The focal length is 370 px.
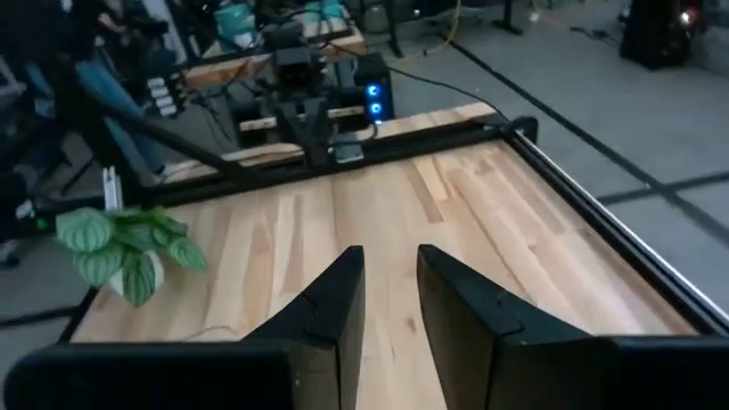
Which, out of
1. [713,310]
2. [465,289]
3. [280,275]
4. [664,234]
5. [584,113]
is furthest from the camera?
[584,113]

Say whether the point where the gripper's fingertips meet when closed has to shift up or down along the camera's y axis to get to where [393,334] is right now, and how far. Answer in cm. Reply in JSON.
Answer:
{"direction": "down", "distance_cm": 13.1}

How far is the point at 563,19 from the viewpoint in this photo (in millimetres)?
4249

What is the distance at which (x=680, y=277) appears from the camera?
40.7 cm

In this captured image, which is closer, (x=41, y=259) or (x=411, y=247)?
(x=411, y=247)

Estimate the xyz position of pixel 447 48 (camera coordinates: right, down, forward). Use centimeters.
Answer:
(95.8, -174.2, 416.1)

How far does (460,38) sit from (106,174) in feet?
14.793

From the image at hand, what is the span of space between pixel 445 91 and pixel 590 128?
3.950 feet

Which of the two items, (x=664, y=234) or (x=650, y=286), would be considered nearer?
(x=650, y=286)

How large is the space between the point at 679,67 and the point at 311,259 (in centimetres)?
361.3

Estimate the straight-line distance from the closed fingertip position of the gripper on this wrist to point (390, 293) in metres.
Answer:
0.377

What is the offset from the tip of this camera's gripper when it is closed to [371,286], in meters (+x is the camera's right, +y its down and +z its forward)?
(0.003, 0.090, 0.377)

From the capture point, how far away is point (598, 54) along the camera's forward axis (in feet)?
10.976

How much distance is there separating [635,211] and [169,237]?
76.49 inches

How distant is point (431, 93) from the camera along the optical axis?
3176 mm

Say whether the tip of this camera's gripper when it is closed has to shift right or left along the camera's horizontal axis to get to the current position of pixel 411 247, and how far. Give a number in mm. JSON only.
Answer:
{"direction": "right", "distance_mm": 61}

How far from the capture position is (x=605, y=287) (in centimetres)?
42.8

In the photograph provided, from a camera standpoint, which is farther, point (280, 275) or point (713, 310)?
point (280, 275)

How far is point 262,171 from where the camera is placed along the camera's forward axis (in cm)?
73.0

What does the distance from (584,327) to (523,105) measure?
269.7 cm

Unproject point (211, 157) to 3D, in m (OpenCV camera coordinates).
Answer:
(-0.274, -0.083, 0.674)

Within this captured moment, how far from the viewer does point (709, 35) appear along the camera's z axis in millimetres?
2855

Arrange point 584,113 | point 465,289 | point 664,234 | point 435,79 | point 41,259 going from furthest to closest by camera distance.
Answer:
point 435,79 > point 584,113 > point 41,259 > point 664,234 > point 465,289

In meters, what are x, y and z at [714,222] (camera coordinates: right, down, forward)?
(1.523, 0.084, 1.586)

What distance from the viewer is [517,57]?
360.4 cm

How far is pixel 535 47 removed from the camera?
376.3cm

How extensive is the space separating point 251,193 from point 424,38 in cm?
448.8
